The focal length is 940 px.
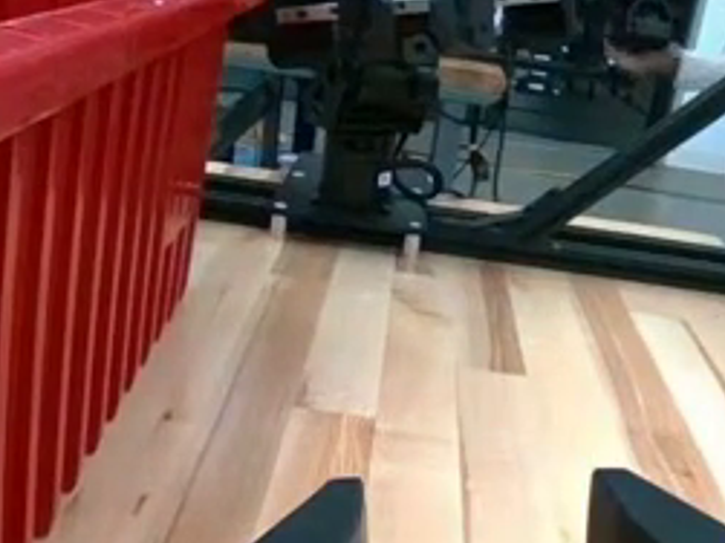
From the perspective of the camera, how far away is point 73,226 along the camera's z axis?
277 millimetres

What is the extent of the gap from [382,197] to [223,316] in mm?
230

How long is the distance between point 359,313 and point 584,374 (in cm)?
15.4

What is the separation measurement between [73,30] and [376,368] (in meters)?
0.356

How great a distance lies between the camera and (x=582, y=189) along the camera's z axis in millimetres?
763

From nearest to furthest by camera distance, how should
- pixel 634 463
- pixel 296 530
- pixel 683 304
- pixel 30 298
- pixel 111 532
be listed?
1. pixel 296 530
2. pixel 30 298
3. pixel 111 532
4. pixel 634 463
5. pixel 683 304

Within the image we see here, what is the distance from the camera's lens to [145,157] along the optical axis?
0.351 metres

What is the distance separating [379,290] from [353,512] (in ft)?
1.926

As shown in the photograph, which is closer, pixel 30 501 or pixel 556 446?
pixel 30 501

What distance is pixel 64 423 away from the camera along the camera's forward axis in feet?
1.043

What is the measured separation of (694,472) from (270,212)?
16.36 inches

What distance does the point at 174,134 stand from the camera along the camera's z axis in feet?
1.313

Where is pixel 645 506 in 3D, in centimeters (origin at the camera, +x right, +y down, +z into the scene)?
(2.8, 2.3, 9.0)

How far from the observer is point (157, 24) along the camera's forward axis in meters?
0.284

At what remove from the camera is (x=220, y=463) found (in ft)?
1.430

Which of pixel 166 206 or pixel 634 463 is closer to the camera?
pixel 166 206

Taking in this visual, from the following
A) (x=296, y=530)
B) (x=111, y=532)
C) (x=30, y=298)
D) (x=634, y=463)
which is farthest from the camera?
(x=634, y=463)

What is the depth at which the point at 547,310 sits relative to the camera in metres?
0.683

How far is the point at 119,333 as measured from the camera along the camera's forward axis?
37.2 centimetres

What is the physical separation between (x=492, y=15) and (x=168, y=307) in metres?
0.260

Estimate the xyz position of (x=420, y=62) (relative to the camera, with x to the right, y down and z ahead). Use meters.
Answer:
(0.035, -0.124, 0.570)

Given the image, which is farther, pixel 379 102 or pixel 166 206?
pixel 379 102

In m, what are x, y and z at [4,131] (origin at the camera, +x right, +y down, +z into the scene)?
(-0.070, -0.027, 0.190)
